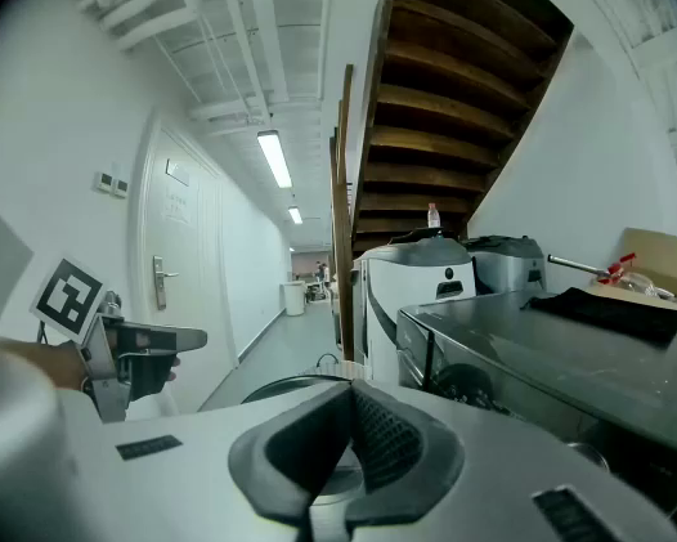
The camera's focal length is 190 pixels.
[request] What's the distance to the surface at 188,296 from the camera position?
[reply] about 1.334 m
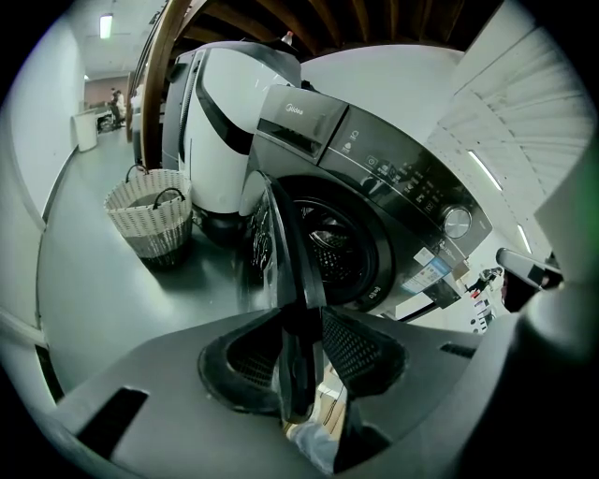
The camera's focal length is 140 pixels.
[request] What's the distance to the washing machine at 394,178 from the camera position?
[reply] about 0.210 m
